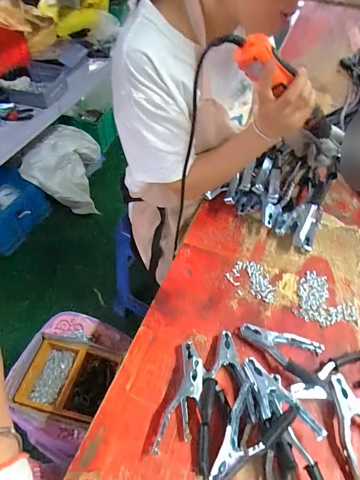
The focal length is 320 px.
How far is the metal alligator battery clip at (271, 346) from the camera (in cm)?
52.9
